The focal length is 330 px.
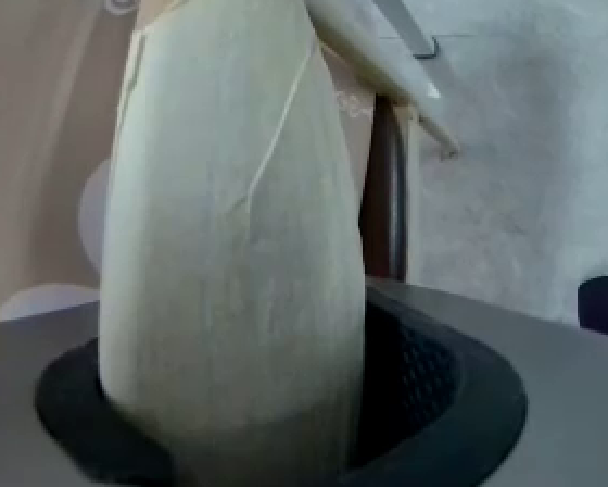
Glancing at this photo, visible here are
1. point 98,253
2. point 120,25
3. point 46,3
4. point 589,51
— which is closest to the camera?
point 46,3

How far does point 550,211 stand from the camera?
0.545 meters

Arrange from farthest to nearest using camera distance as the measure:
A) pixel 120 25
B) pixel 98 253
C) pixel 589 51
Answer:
pixel 589 51, pixel 98 253, pixel 120 25

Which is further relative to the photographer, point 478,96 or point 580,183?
point 478,96

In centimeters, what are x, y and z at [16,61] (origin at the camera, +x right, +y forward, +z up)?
(-11.0, 8.5, 5.8)

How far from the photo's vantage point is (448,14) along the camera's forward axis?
1.916ft

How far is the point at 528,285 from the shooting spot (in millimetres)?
581

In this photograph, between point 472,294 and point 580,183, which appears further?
point 472,294

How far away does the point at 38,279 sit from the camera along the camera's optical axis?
0.122 m

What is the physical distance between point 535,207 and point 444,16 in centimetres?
46.0

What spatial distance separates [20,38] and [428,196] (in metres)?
0.691

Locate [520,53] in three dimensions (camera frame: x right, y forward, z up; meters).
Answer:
(0.452, 0.522, 0.347)

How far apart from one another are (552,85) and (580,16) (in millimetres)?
167

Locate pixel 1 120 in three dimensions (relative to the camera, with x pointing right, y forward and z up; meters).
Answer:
(-0.114, 0.090, 0.036)

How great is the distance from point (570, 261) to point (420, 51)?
20.23 inches

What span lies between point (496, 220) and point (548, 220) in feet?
0.319

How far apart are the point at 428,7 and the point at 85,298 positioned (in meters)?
0.832

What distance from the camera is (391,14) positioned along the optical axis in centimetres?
45.8

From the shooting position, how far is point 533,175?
1.810ft

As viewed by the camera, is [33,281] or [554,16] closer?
[33,281]

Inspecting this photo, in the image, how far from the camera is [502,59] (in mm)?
542

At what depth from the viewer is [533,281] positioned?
57.5 centimetres

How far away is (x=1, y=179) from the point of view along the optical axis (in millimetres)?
98
